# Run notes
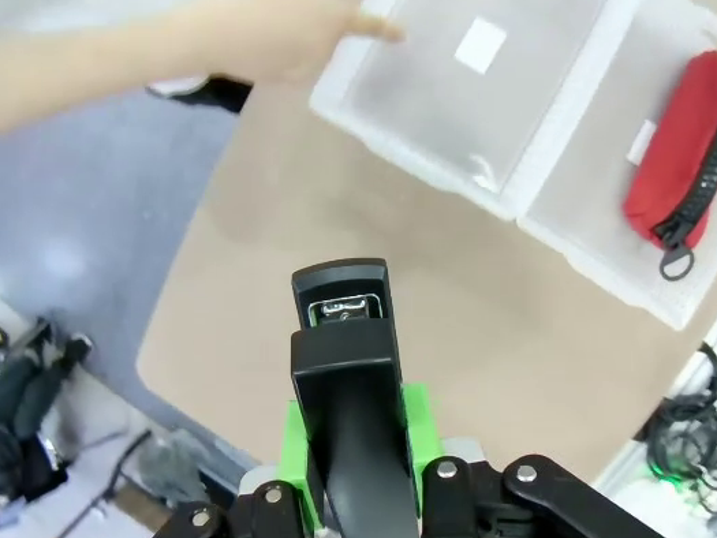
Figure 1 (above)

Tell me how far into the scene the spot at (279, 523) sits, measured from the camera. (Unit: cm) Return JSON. {"answer_cm": 9.4}
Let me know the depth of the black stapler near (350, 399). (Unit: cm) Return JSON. {"answer_cm": 11.9}
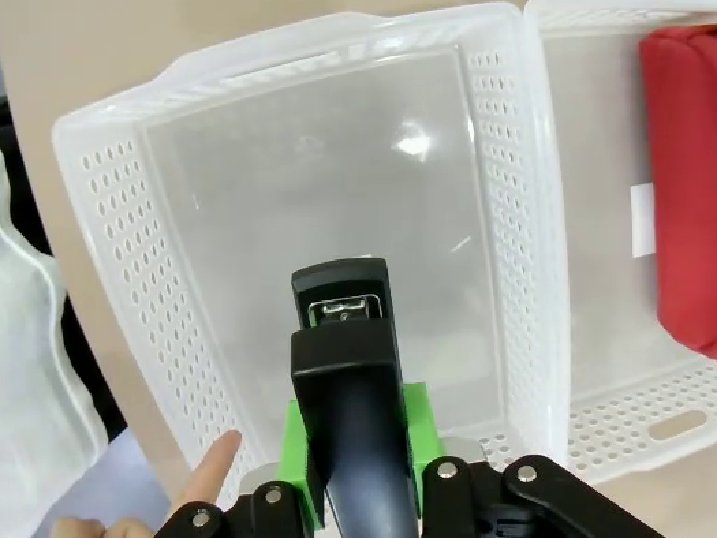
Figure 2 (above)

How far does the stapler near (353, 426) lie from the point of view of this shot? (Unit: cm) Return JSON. {"answer_cm": 12.1}
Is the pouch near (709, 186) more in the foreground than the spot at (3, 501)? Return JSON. {"answer": true}
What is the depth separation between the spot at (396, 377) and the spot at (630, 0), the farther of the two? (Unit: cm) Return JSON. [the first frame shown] {"answer_cm": 24.4}
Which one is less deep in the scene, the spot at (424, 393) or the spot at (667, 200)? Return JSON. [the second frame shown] {"answer": "spot at (424, 393)"}
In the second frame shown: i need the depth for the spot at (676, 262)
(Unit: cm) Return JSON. {"answer_cm": 26.7}
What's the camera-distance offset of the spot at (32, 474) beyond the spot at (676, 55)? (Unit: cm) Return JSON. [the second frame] {"answer_cm": 9.4}
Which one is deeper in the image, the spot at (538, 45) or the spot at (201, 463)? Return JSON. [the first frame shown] {"answer": "spot at (201, 463)"}
